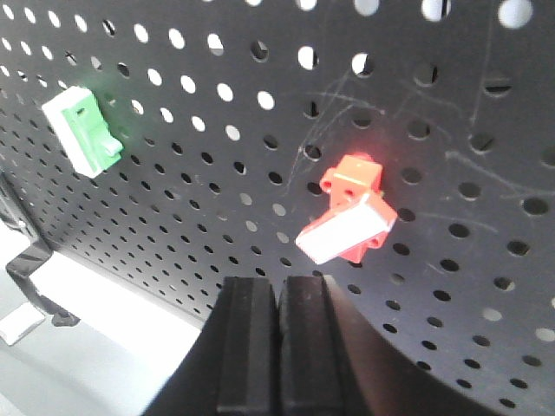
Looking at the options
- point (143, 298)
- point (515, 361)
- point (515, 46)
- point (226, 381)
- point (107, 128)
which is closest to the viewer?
point (226, 381)

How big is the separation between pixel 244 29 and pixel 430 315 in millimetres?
128

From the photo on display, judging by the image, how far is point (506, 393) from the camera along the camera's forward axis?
17.4cm

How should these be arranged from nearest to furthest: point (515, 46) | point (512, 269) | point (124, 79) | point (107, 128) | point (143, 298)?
point (515, 46) → point (512, 269) → point (124, 79) → point (107, 128) → point (143, 298)

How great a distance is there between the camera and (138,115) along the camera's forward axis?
19.7cm

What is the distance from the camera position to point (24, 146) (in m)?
0.29

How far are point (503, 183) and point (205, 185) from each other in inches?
4.87

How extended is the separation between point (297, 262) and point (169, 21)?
0.373 feet

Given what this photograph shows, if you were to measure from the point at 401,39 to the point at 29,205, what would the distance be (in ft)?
1.11

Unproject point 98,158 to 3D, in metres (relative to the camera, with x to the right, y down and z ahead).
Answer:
(-0.089, -0.019, 0.217)

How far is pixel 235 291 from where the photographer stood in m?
0.11

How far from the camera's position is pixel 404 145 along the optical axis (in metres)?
0.14

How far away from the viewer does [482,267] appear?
5.71 inches

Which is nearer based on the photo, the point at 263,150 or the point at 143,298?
the point at 263,150

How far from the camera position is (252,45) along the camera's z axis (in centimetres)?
14.2

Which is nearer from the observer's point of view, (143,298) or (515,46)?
(515,46)

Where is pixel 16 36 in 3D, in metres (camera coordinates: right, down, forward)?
(-0.127, -0.078, 0.213)

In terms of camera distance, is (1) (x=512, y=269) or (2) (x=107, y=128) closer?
(1) (x=512, y=269)

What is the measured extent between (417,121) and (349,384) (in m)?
0.08

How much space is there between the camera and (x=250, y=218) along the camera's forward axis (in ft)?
0.65

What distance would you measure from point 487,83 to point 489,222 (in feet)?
0.15

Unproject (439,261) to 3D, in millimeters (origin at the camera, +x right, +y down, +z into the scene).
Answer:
(58, 24, 153)

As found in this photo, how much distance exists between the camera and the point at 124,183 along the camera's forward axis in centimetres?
24.1
